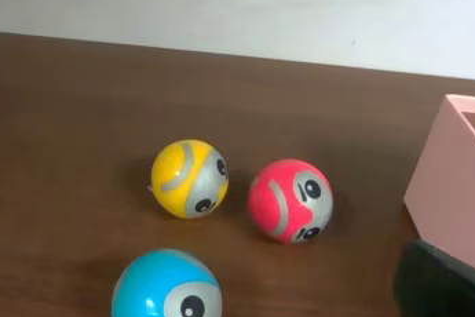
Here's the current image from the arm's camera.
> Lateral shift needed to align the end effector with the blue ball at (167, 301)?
My estimate is 0.4 in to the left.
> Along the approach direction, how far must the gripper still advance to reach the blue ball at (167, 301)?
Around 3.3 in to go.
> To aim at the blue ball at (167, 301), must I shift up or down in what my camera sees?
Needs to go down.
